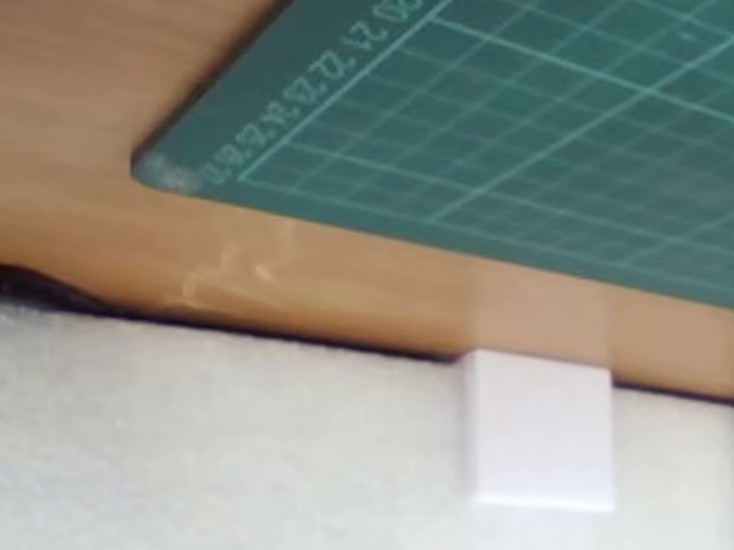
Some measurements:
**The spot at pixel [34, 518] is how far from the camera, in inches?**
That's 16.9 in.

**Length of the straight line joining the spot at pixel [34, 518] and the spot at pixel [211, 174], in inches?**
The distance is about 6.4 in.

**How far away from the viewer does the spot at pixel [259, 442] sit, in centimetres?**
The depth is 47.7 cm.

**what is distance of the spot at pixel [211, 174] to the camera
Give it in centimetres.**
I'd estimate 34.0 cm.

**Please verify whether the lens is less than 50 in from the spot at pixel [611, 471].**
yes

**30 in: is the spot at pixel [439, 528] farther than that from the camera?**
no

